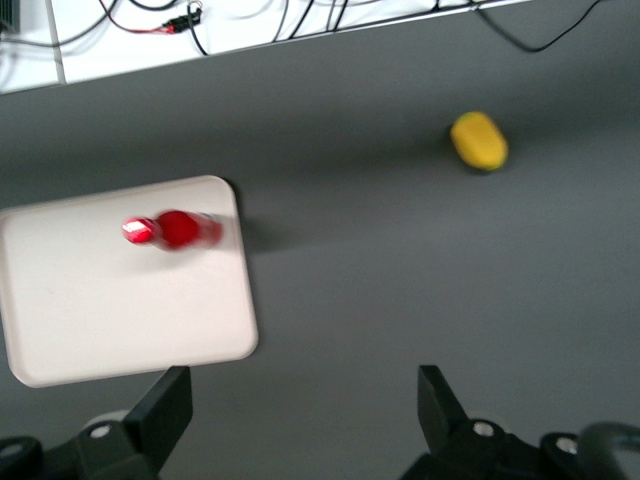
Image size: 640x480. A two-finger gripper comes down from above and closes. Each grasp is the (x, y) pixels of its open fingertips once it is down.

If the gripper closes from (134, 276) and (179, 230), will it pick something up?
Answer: No

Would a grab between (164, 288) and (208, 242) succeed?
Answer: No

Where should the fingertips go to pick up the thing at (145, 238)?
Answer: [[162, 209], [163, 255]]

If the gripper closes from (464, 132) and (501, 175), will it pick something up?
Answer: No

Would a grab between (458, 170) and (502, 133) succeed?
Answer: Yes

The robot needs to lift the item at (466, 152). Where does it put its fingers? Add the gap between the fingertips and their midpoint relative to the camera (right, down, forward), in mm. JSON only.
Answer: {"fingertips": [[451, 162], [500, 130]], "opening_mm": 79, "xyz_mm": [206, -128, 522]}

